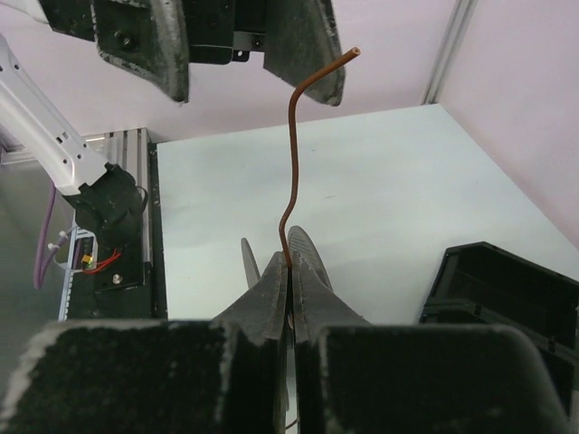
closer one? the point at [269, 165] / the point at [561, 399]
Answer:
point at [561, 399]
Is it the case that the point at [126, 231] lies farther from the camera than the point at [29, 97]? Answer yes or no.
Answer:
yes
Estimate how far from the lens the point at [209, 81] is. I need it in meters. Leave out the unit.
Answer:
0.762
